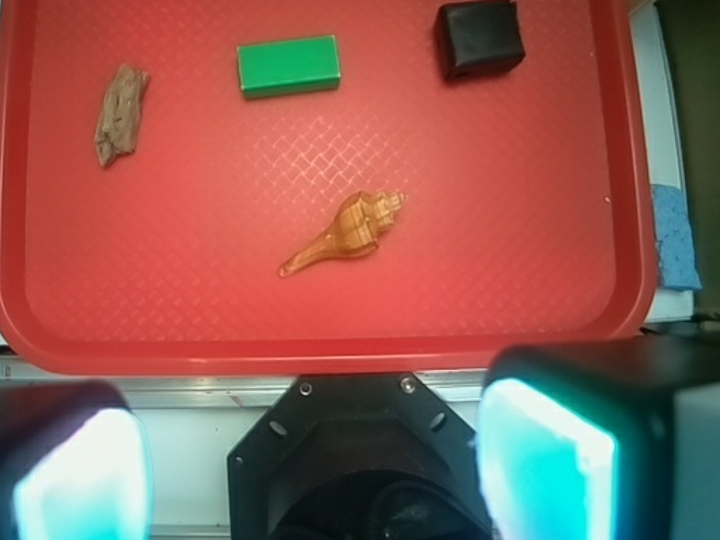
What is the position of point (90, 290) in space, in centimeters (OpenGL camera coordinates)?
(-16.3, -1.3, -26.7)

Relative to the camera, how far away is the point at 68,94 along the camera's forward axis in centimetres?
27.0

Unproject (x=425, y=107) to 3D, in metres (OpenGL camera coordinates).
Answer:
(0.042, 0.102, -0.293)

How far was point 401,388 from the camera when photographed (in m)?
0.270

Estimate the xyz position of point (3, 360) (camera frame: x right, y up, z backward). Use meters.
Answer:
(-0.224, -0.059, -0.266)

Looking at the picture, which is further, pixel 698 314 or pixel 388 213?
pixel 698 314

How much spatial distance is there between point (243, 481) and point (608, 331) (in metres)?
0.233

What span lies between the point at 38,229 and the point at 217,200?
11.4cm

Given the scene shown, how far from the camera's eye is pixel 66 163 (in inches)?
10.55

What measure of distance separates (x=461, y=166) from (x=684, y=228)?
0.154 meters

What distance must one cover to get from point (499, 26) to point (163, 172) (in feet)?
0.739

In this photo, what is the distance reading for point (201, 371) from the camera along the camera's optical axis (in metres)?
0.261

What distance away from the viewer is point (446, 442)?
0.265m

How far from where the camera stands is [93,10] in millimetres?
274

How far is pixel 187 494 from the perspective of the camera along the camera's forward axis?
27.1 centimetres

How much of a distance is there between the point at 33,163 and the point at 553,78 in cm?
34.0

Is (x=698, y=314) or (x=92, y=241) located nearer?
(x=92, y=241)

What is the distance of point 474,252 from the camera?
11.50 inches

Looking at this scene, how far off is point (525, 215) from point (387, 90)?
0.117 meters

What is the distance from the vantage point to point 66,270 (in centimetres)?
26.6
